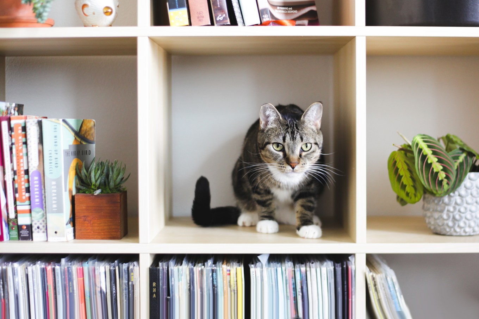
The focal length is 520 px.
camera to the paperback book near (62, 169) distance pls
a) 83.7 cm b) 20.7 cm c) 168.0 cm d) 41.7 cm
a
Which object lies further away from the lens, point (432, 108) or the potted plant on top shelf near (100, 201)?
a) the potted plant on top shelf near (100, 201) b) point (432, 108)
b
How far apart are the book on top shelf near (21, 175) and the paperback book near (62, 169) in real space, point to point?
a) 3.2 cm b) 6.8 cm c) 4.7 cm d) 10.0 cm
b
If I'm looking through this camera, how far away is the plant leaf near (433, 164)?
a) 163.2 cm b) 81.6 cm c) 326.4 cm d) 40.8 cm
b
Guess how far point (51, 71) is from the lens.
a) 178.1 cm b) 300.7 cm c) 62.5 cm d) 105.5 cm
d
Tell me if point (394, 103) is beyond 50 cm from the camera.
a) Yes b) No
a
